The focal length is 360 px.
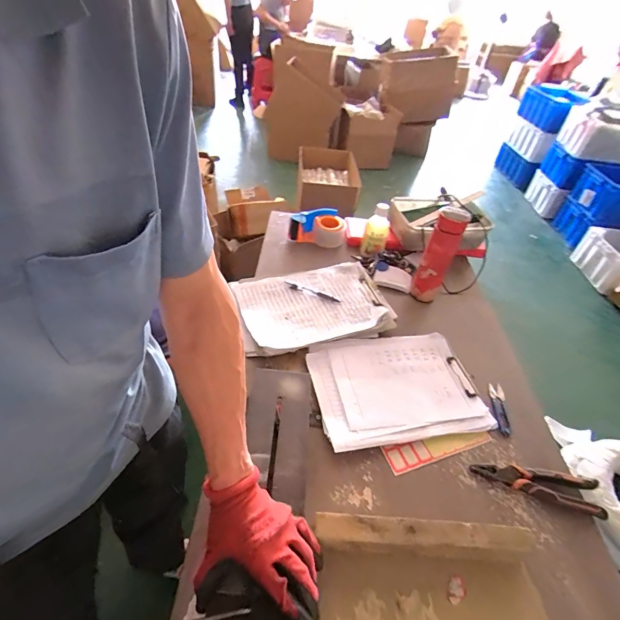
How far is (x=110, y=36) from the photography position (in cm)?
19.7

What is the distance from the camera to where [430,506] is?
0.528 m

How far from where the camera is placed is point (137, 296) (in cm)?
27.7

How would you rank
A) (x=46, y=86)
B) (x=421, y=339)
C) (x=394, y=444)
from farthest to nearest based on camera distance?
(x=421, y=339) > (x=394, y=444) > (x=46, y=86)

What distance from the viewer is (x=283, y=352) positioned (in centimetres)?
68.3

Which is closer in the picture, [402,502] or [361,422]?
[402,502]

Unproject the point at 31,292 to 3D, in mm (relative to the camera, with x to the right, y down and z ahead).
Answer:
(-161, -10, 206)

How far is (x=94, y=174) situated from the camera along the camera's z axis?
0.211 m

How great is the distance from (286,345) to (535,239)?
2.085 metres

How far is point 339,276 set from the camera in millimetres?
848

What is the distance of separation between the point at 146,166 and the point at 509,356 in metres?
0.817

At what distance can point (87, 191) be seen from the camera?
0.694 ft

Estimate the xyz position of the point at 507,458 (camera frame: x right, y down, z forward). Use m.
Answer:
(0.330, 0.248, 0.594)

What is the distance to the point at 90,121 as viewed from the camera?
201 millimetres

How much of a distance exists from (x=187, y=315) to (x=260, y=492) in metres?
0.248

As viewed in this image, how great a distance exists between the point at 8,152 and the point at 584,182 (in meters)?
2.607

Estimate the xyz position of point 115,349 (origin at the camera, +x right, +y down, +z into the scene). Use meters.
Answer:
(-0.163, 0.033, 0.297)

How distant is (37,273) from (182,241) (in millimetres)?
119

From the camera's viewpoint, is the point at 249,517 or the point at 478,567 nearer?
the point at 249,517

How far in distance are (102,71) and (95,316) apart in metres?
0.153

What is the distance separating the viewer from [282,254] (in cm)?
96.5

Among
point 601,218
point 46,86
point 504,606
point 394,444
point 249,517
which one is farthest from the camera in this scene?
point 601,218

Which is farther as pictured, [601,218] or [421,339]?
[601,218]
